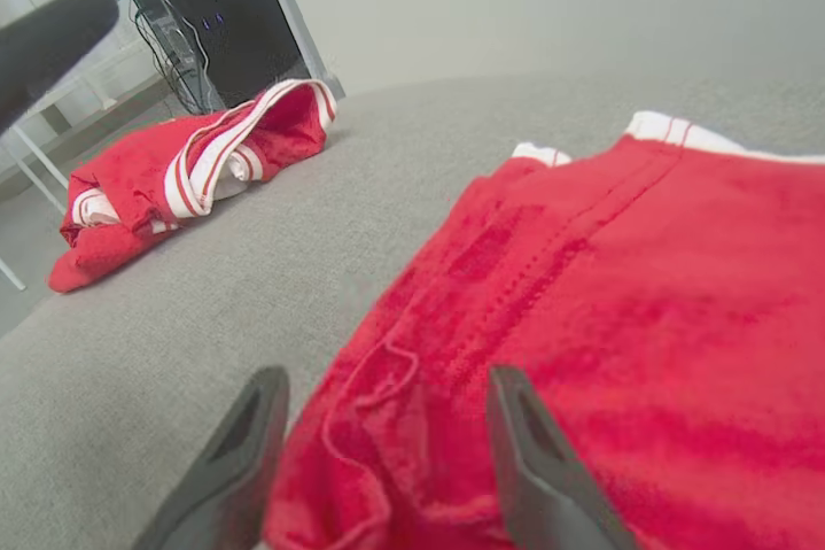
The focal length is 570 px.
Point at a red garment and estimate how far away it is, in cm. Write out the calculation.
Location: (154, 172)
Edges: (63, 236), (323, 85)
Size in the image = √((323 − 63)² + (236 − 85)²) = 301 px
Actual size ≈ 22.5 cm
Depth = focal length × actual size ÷ size in the image = 570 × 22.5 ÷ 301 = 42.6 cm
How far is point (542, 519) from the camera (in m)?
0.076
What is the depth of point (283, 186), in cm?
37.0
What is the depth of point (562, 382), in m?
0.105
